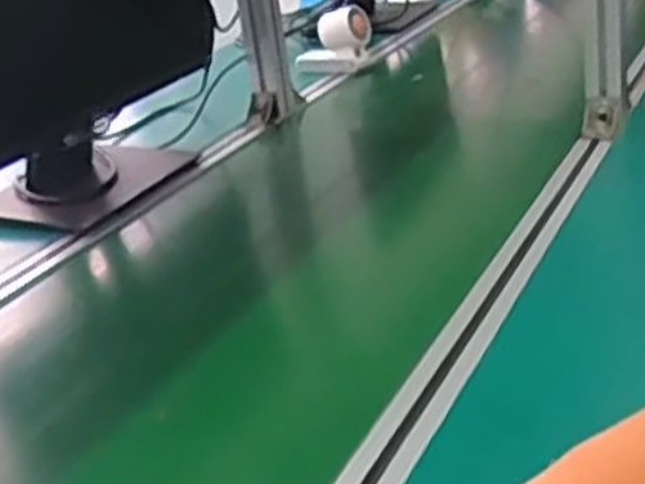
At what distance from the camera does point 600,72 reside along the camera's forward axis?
3.523 feet

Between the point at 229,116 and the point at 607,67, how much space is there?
561mm

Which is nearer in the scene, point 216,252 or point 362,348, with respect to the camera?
point 216,252

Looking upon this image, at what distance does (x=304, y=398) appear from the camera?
138.9 centimetres

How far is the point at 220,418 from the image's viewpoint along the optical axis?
129.8 cm

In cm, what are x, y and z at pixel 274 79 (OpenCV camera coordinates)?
(-6.4, -22.0, 129.0)

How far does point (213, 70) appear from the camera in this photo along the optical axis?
1.34 meters

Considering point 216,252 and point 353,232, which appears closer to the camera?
point 216,252

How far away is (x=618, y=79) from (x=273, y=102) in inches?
18.01

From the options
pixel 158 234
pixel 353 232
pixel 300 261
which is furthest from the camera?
pixel 353 232

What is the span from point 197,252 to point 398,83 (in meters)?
0.42

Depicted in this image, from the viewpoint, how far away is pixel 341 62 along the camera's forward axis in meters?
1.47

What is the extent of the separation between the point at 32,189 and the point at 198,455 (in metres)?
0.42

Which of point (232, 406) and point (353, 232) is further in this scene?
point (353, 232)

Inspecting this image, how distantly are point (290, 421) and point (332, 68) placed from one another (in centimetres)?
53.9

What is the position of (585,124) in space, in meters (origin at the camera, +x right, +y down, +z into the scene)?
(0.305, -0.136, 1.096)

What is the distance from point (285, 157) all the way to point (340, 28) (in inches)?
9.71

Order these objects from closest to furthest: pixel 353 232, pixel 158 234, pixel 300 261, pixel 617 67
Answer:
pixel 617 67 < pixel 158 234 < pixel 300 261 < pixel 353 232

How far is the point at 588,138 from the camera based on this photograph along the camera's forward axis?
106.8 centimetres

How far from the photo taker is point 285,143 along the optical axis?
4.330 feet

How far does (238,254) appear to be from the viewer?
131.9 cm

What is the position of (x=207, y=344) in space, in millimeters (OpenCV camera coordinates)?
(-151, 135, 1294)

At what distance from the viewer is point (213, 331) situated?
4.259 ft
